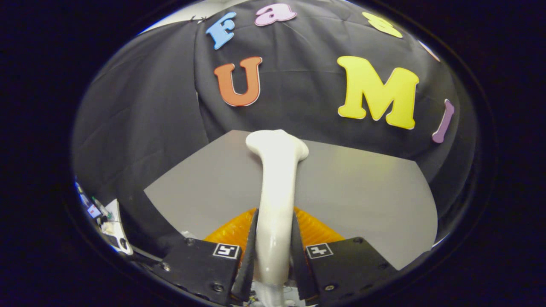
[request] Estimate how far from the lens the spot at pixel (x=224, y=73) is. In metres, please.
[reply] 0.488 metres
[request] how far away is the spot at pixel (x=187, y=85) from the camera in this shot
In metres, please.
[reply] 0.519 metres
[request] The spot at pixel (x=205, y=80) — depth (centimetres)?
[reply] 52.0 centimetres
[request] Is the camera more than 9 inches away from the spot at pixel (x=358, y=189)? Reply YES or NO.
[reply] NO
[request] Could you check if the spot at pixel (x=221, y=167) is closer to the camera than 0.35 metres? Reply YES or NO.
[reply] YES
